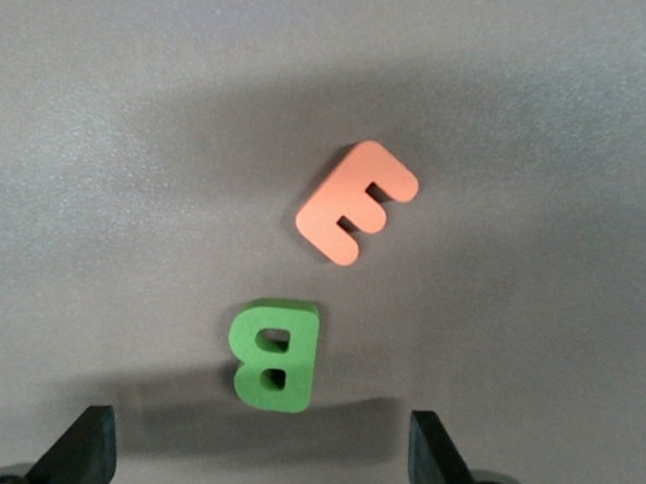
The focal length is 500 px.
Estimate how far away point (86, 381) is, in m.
0.155
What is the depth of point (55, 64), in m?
0.139
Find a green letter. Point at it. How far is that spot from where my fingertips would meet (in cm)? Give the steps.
Where the fingertips would meet: at (262, 434), depth ≈ 16.4 cm
Green letter: at (273, 375), depth ≈ 15.3 cm
Forward = object depth − fingertip depth = 15.3 − 16.4 = -1.1 cm
Right of the fingertips ≈ 0.4 cm
Down from the fingertips ≈ -2.2 cm
Distance = √(forward² + right² + down²) = √((-1.1)² + 0.4² + (-2.2)²) = 2.5 cm
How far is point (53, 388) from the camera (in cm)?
15.5
